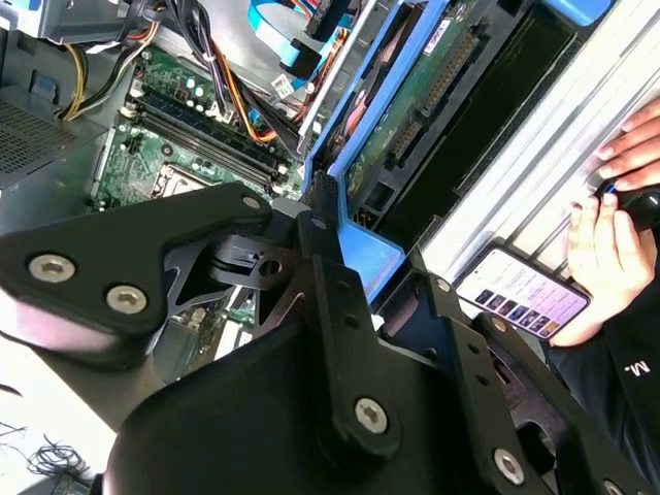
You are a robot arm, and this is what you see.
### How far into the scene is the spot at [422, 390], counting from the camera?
0.08 metres

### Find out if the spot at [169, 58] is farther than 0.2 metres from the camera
yes

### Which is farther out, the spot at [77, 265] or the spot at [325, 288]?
the spot at [325, 288]

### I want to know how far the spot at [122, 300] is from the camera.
0.07 metres

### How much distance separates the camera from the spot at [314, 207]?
0.13 metres

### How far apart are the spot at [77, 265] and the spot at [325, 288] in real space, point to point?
0.05 metres

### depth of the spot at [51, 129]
0.35 metres

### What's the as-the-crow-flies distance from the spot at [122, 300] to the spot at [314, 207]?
0.07 metres

